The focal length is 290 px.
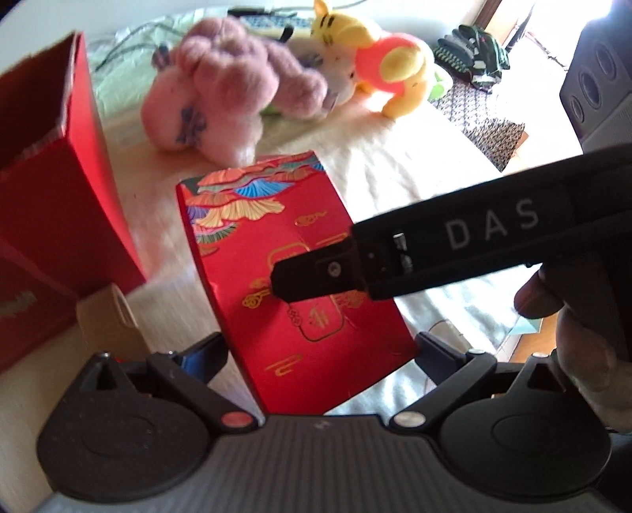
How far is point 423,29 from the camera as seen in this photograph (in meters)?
0.806

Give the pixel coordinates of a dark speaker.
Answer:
[600, 87]

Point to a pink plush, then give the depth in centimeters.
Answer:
[233,99], 14.6 centimeters

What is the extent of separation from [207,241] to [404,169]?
0.757 feet

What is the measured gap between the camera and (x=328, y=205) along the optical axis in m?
0.142

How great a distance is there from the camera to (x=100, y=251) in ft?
0.386

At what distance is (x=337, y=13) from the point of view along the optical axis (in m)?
0.243

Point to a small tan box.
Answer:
(111, 316)

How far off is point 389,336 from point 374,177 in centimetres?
18.4

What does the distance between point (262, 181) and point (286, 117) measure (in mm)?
183

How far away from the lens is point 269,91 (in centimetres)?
15.1

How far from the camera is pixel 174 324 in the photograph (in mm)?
165

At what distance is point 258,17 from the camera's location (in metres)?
0.361

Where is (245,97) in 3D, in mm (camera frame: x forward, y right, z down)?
(144, -45, -93)

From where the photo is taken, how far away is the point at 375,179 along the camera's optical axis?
267mm

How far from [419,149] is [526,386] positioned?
30.4cm

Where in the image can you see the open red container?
(51,205)

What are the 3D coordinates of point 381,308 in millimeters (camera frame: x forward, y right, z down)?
(127, 25, 20)

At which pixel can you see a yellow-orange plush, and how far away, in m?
(391, 67), 0.235 m

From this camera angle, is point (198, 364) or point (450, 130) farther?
point (450, 130)

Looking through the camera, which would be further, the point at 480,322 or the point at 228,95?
the point at 480,322

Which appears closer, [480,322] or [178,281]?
[178,281]
